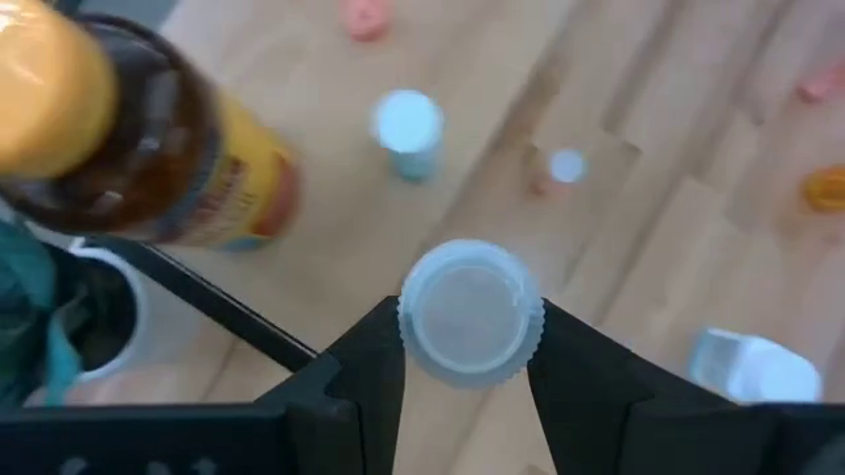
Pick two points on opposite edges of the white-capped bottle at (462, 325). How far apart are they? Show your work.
Real span ≈ 2.9 cm
Edge pixels: (430, 374), (511, 253)
Apparent span = √((511 − 430)² + (374 − 253)²) = 146 px
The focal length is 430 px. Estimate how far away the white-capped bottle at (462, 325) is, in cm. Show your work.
Distance from the camera = focal length × real span / apparent span = 430 × 2.9 / 146 = 8.5 cm
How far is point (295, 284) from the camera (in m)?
0.228
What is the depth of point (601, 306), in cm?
36.5
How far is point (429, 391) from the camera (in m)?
0.365
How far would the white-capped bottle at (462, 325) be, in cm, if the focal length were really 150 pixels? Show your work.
Distance from the camera = focal length × real span / apparent span = 150 × 2.9 / 146 = 3.0 cm
